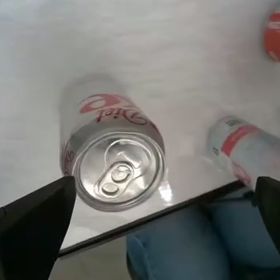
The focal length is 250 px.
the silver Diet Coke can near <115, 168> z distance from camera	0.133 m
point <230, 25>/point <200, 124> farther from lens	Point <200, 124>
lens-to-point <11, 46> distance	0.205 m
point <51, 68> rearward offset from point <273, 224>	0.129 m
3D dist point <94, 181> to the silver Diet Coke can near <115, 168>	0.013 m
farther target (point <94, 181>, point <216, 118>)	Point <216, 118>
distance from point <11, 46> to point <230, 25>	0.205 m
